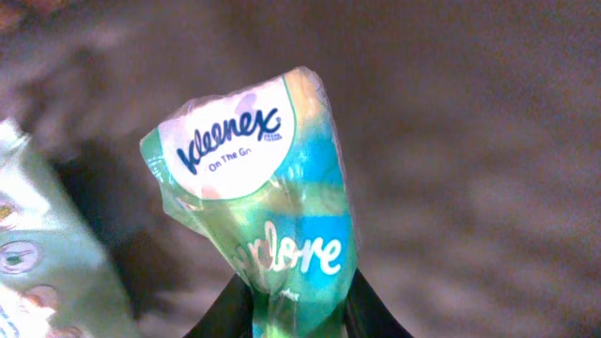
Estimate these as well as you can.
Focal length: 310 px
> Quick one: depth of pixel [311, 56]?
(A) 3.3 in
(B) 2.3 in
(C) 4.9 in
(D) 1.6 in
(C)
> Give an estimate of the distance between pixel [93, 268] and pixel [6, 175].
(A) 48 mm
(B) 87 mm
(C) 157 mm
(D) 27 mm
(A)
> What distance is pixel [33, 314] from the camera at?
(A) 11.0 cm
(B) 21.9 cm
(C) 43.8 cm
(A)
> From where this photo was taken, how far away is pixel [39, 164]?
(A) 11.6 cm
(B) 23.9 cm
(A)
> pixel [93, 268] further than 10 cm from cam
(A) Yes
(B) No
(A)
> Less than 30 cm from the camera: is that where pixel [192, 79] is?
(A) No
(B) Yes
(B)
